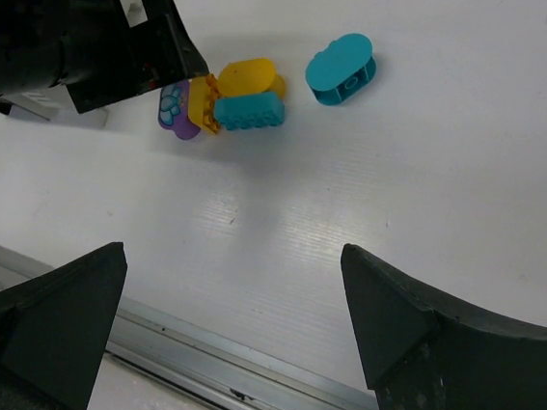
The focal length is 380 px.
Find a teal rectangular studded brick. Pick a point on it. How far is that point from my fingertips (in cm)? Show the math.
Where the fingertips would meet: pixel (231, 253), depth: about 14.9 cm
Teal rectangular studded brick: pixel (262, 110), depth: about 35.5 cm
Ahead = object depth - fingertip depth = 35.5 - 14.9 = 20.6 cm
Right of the fingertips: about 2.1 cm
Down from the fingertips: about -10.7 cm
Total distance = sqrt(ahead^2 + right^2 + down^2) = sqrt(20.6^2 + 2.1^2 + (-10.7)^2) = 23.3 cm
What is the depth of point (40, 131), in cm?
53.7
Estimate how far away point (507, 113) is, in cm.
29.6
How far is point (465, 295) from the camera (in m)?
0.283
